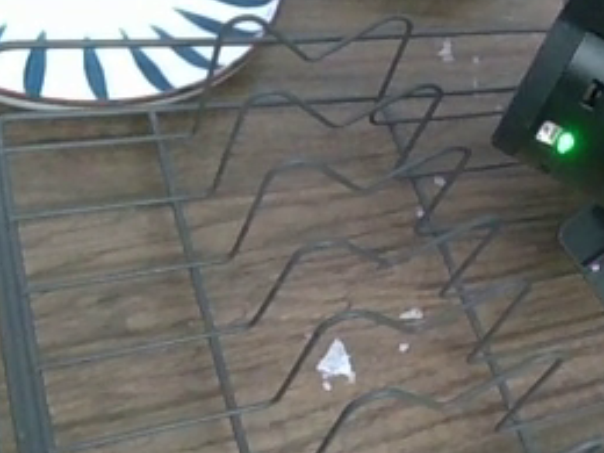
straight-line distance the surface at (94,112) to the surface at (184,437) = 13.8 centimeters
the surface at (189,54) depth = 42.5 centimeters
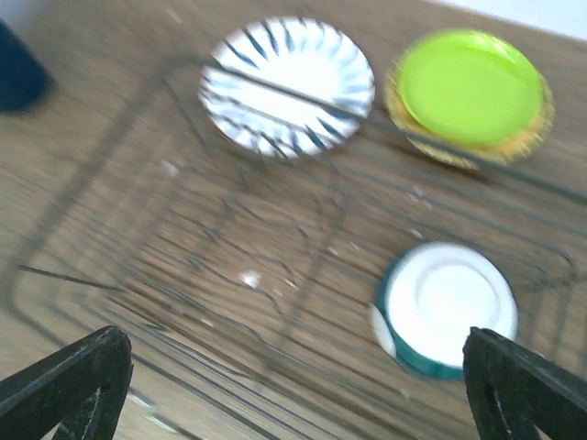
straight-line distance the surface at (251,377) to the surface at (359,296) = 12.5 centimeters
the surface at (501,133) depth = 37.6 centimeters
